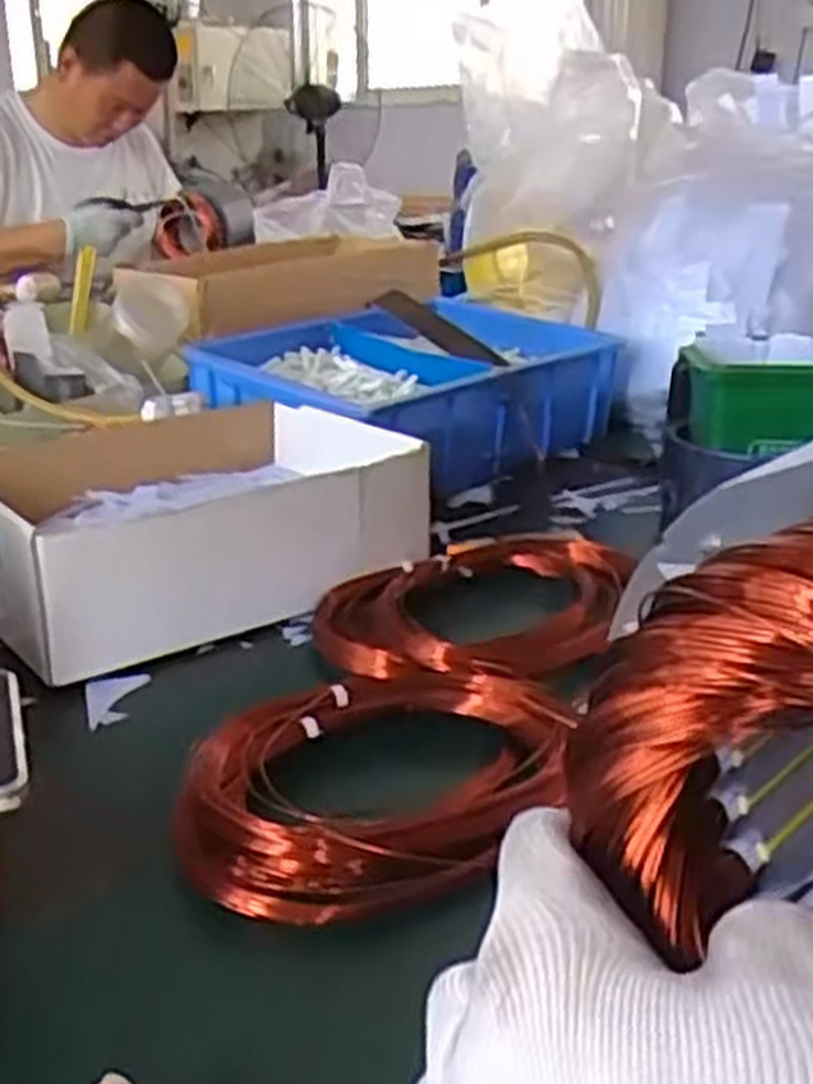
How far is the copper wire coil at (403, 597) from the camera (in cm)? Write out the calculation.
Edge pixels: (315, 609), (615, 609)
Actual size: about 15.8 cm
Apparent size = 615 - 315 = 300 px
Focal length: about 1090 px
Distance from the camera = focal length * actual size / apparent size = 1090 * 15.8 / 300 = 57.4 cm
